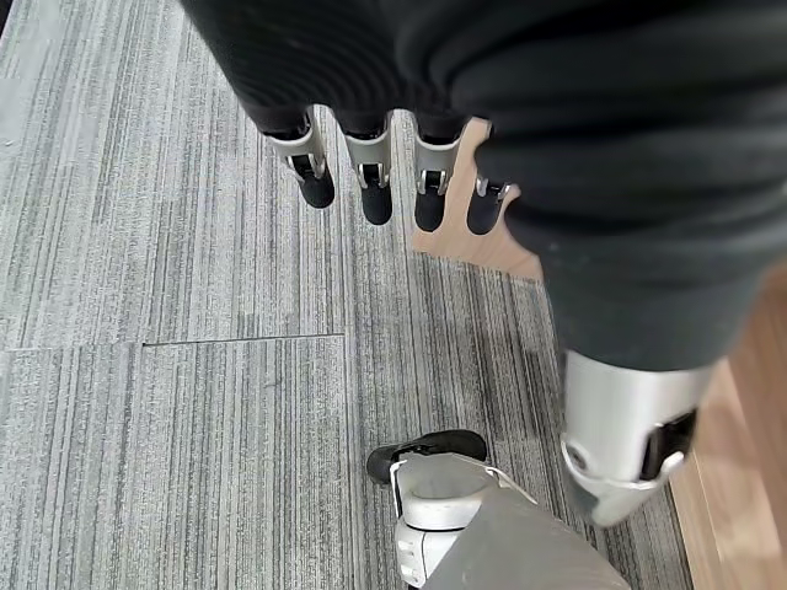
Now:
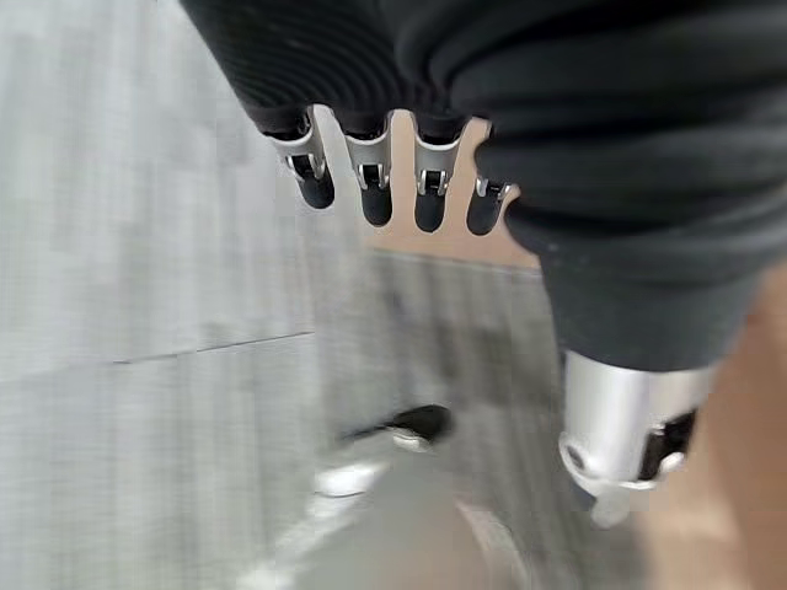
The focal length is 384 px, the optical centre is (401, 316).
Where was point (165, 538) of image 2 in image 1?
[176, 535]
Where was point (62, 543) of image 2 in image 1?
[71, 528]
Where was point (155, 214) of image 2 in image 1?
[198, 198]
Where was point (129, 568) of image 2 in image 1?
[137, 562]
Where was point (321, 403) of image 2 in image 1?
[348, 408]
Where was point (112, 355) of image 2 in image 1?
[142, 338]
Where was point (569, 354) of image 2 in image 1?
on the gripper
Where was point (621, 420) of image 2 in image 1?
on the gripper
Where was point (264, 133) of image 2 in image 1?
on the gripper
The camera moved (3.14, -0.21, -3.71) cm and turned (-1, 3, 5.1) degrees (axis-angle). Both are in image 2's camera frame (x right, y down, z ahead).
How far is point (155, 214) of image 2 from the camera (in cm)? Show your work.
Same point in image 1: (198, 198)
Lens distortion: small
Corrected for the turn = (198, 198) rotated by (1, -3, -5.1) degrees = (160, 207)
Disparity in y = 207 - 214 = -7 px, too small to triangulate
Estimated depth ~ 69.1 cm
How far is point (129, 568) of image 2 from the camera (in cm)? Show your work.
Same point in image 1: (137, 562)
Lens distortion: small
Corrected for the turn = (137, 562) rotated by (1, -3, -5.1) degrees = (133, 585)
Disparity in y = 585 - 568 = 17 px
Pixels from centre = 585 - 316 = 269 px
Depth = (focal length * move down - pixels from centre * move ahead) / disparity = (384 * (-0.21) - 269 * (-3.71)) / 17 = (-80.64 - (-997.99)) / 17 = 917.35 / 17 = 54.0 cm
